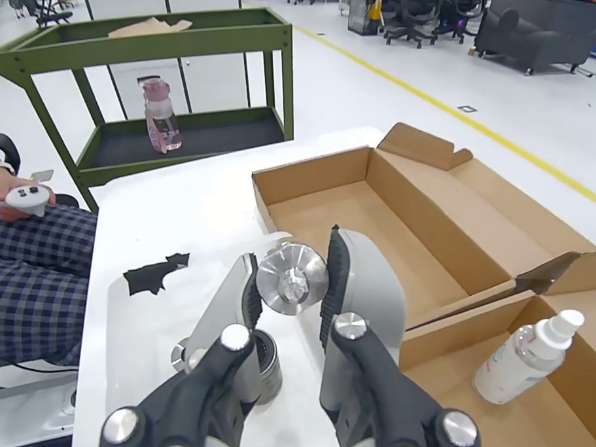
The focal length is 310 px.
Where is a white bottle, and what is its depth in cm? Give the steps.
Pixel: (531, 353)
Endpoints: (515, 332), (545, 376)
Size in pixels = sqrt((545 - 515)**2 + (376 - 332)**2) = 53 px
True size ~ 4.1 cm
Distance = focal length * true size / size in pixels = 310 * 4.1 / 53 = 24.0 cm
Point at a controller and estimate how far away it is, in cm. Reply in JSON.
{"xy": [28, 199], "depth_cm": 53.9}
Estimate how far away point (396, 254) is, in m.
0.443
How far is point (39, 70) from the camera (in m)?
0.674
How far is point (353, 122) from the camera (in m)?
2.152
